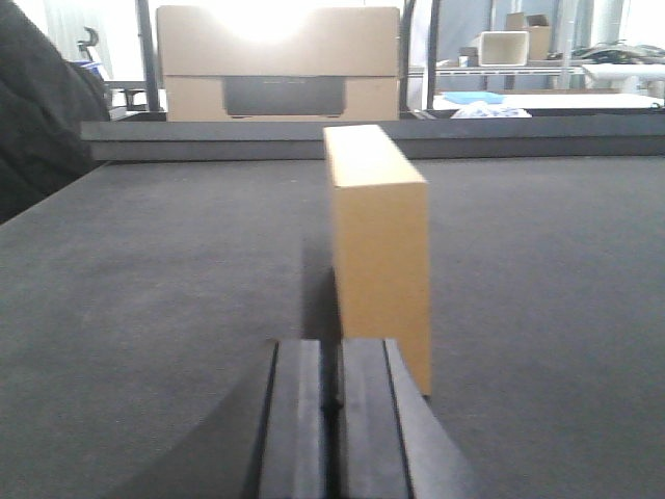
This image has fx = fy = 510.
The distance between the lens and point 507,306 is 46.8 cm.
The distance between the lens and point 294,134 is 102.0 cm.
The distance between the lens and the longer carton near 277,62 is 99.9 cm.
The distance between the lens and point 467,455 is 29.9 cm.
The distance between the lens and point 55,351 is 40.1 cm.
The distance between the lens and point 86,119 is 118.2 cm.
